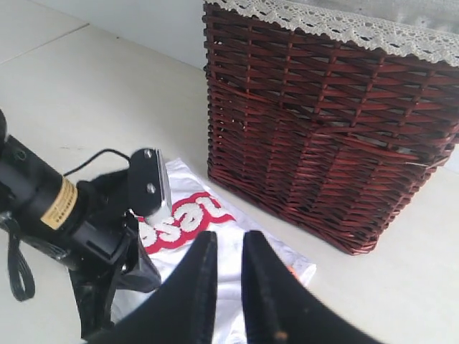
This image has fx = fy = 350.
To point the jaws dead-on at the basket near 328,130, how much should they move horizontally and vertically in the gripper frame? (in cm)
Right by 10.8 cm; down by 3.1 cm.
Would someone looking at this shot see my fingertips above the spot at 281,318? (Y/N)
Y.
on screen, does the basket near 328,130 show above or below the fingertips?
Above.
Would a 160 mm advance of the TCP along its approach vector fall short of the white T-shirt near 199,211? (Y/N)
Y.
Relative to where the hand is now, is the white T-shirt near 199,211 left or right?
Left.
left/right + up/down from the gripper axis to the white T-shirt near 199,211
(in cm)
Left by 4.1 cm; down by 19.4 cm.
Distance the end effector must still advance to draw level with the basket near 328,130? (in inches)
Around 10.3 in.
